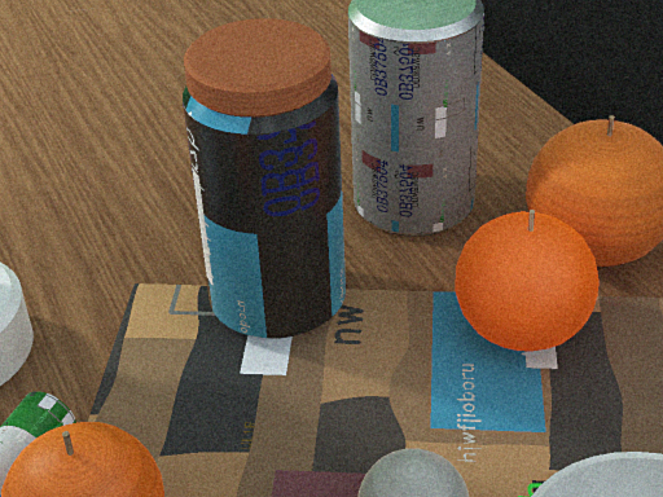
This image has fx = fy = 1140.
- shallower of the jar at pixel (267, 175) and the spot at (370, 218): jar at pixel (267, 175)
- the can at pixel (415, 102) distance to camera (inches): 21.5
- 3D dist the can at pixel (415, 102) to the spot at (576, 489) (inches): 8.0
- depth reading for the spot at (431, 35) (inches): 20.7
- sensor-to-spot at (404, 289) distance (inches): 22.4
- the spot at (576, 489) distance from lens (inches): 16.9
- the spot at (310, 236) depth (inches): 19.8
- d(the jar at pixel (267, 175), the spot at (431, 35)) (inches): 4.4
